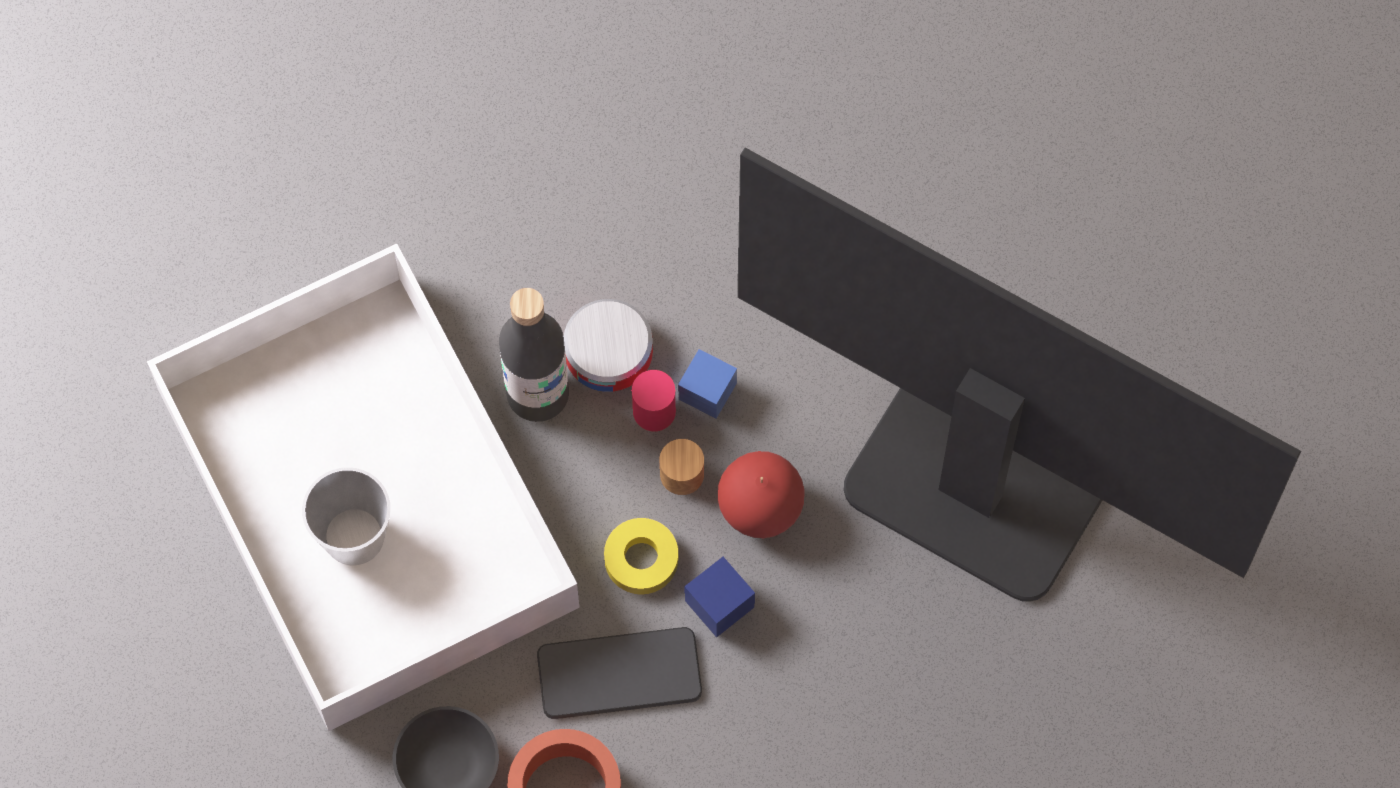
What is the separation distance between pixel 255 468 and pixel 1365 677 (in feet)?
3.479

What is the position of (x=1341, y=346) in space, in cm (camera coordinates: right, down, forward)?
(61.6, -4.6, 360.3)

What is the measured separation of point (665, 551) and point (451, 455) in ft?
0.748

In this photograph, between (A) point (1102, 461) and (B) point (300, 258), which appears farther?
(B) point (300, 258)

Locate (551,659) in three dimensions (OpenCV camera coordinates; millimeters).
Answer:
(-138, 247, 3488)

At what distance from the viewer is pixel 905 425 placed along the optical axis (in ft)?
11.698

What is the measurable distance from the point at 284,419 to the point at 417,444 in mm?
130

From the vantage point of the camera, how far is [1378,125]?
12.084 ft

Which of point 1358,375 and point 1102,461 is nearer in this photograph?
point 1102,461

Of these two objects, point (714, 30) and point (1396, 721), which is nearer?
point (1396, 721)

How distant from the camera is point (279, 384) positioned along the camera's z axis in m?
3.589

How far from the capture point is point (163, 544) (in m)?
3.537

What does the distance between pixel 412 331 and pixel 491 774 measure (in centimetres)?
45.2

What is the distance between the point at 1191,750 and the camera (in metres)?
3.466

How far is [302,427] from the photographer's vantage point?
3574mm

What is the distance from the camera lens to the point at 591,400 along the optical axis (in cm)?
358.6

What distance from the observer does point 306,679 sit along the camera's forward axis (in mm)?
3413

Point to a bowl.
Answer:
(445, 750)
